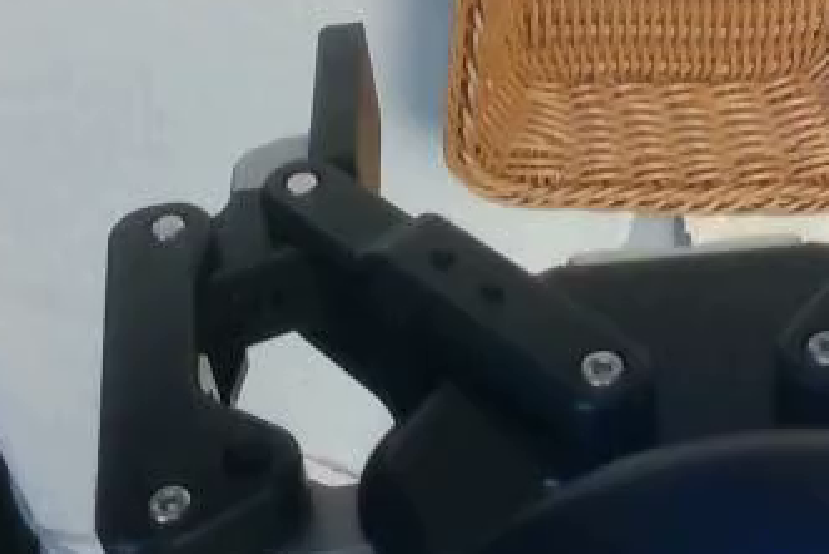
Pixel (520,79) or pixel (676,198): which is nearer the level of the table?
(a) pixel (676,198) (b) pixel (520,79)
b
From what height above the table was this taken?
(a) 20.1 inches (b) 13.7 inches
a
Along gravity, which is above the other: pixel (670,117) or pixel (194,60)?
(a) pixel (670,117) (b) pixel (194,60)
a
